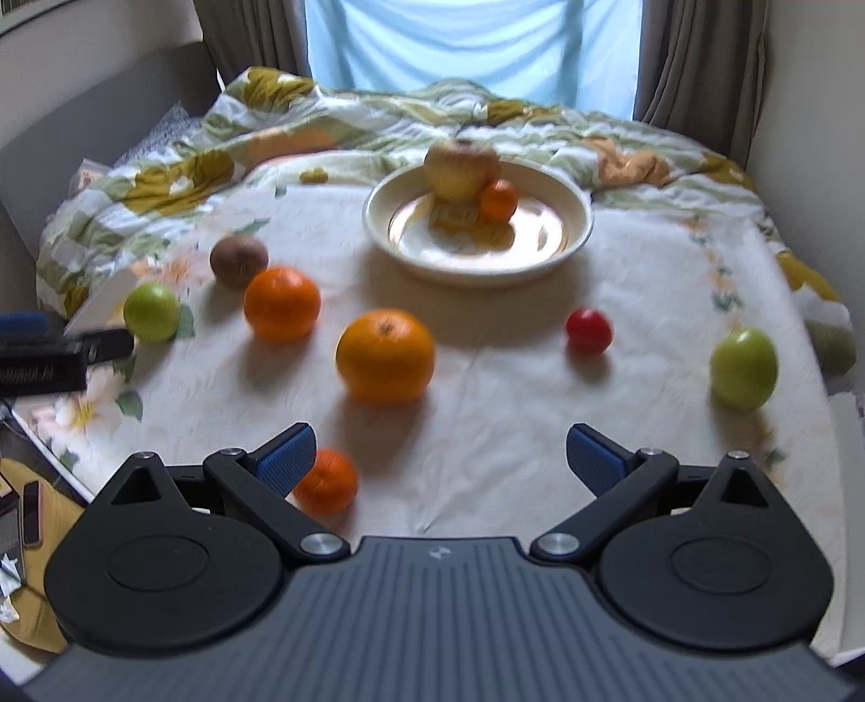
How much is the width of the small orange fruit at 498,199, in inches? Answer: Best guess: 1.3in.
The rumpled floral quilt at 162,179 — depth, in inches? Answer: 32.5in from the camera.
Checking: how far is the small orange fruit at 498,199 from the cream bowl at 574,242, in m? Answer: Roughly 0.076m.
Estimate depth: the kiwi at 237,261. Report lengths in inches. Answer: 11.8in from the camera.
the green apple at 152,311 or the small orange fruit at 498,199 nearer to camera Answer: Should be the green apple.
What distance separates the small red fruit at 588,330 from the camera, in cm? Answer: Estimated at 25.0cm.
